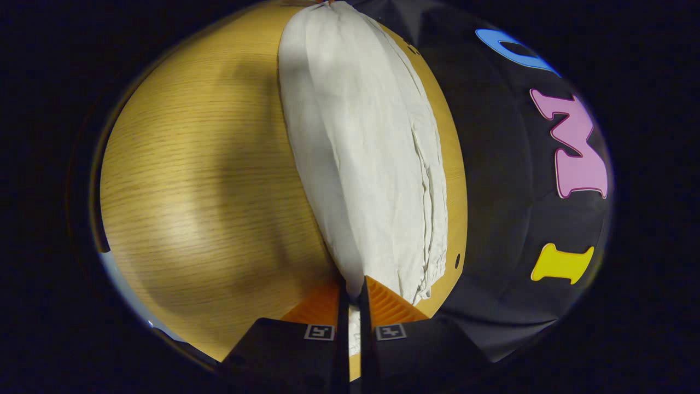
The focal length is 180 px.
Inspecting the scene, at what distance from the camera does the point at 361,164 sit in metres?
0.151

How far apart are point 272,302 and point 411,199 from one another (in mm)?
195

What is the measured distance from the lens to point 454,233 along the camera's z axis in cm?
39.7

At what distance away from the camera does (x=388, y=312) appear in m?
0.082

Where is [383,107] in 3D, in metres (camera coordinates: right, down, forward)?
(0.038, -0.125, 0.176)

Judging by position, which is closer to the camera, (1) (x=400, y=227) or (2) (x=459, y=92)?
(1) (x=400, y=227)

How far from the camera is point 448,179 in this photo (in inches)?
13.96

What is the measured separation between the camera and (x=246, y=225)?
9.3 cm

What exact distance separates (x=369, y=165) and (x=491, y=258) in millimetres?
687

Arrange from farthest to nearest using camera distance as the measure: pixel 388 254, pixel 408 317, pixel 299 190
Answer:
1. pixel 388 254
2. pixel 299 190
3. pixel 408 317

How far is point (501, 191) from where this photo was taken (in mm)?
434

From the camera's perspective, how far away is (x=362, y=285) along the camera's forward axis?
0.394ft

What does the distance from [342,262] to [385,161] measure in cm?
12.0

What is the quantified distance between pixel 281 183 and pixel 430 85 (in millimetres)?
567

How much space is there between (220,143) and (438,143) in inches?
13.63

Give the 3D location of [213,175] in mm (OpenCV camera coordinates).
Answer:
(-80, -17, 78)

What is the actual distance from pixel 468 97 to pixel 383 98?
556 millimetres

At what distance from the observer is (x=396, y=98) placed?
0.198 metres

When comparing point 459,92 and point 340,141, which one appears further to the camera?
point 459,92

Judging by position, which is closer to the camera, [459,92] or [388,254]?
[388,254]

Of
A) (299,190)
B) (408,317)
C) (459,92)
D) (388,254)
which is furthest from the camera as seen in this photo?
(459,92)

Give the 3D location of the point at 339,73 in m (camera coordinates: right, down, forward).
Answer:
(-0.011, -0.145, 0.131)

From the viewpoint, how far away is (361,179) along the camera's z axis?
150 mm
